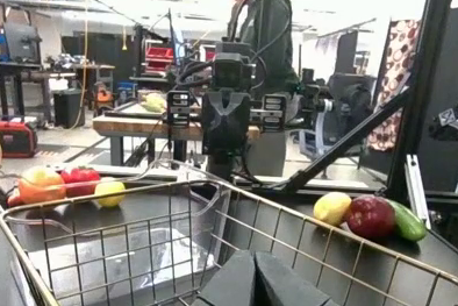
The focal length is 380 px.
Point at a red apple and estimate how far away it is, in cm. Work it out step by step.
Pixel: (371, 219)
Edge pixels: (346, 217), (394, 217)
Size in the image = 394 - 346 = 48 px
Physical size ≈ 7.1 cm
Depth = focal length × physical size / size in the image = 380 × 7.1 / 48 = 56.2 cm
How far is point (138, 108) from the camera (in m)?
1.97
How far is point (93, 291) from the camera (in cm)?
41.6
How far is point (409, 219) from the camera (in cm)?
59.4
